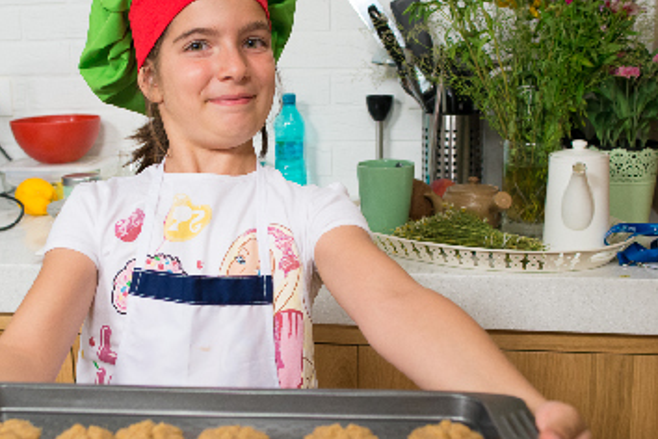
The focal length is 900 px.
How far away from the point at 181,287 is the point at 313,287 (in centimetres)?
21

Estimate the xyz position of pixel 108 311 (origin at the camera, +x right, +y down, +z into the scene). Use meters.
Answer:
(-0.32, 0.13, 1.28)

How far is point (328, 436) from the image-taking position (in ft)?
3.06

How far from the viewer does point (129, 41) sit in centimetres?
139

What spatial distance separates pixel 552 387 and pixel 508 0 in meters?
0.74

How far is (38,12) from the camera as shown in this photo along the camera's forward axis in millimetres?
2234

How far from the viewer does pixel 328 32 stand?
2.18m

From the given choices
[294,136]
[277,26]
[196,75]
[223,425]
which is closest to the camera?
[223,425]

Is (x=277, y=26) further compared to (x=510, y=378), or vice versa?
(x=277, y=26)

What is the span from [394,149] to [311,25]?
0.36 meters

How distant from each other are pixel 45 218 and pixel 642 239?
126 cm

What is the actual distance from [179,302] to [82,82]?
1.20 m

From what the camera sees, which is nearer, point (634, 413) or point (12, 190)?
point (634, 413)

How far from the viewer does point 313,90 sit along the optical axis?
2212 millimetres

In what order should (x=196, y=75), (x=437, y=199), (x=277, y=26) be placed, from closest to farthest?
(x=196, y=75) < (x=277, y=26) < (x=437, y=199)

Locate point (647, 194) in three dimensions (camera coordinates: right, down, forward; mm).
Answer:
(623, -48, 1837)

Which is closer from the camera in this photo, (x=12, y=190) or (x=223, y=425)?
(x=223, y=425)

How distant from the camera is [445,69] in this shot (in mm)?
1918

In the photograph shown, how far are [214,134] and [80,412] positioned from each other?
0.46 m

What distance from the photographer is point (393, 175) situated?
1.75 meters

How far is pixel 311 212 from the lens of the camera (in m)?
1.30

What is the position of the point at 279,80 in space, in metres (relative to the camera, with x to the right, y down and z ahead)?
(-0.11, -0.31, 2.03)

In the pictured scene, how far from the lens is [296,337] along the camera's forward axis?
49.8 inches
